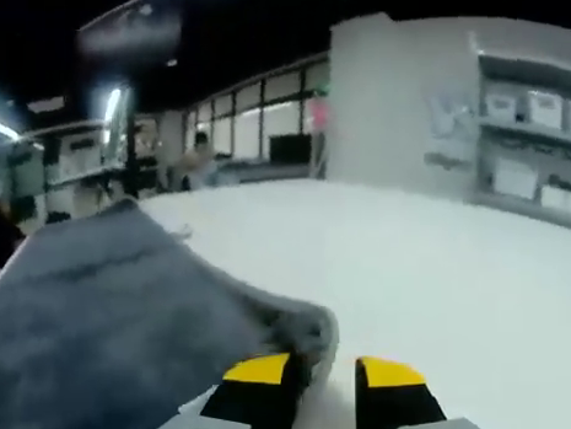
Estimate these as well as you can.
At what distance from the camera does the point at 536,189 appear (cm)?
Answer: That's 139.0 cm.
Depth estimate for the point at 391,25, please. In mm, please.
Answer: About 2201 mm from the camera.
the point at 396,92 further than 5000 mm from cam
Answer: Nope
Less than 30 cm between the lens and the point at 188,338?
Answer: Yep
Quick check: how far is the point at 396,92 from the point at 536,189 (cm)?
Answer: 172.3 cm
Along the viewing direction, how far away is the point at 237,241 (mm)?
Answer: 327 mm, roughly.
